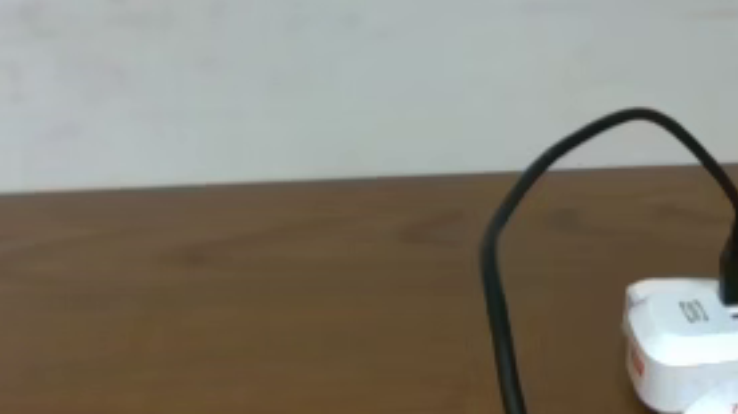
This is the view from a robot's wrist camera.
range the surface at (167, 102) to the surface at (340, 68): 4.5 inches
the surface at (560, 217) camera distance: 21.2 inches
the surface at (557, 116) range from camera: 23.4 inches
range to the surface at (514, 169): 24.1 inches
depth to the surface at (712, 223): 20.4 inches
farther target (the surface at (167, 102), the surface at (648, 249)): the surface at (167, 102)
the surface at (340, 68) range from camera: 23.1 inches
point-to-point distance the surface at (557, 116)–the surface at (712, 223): 5.3 inches
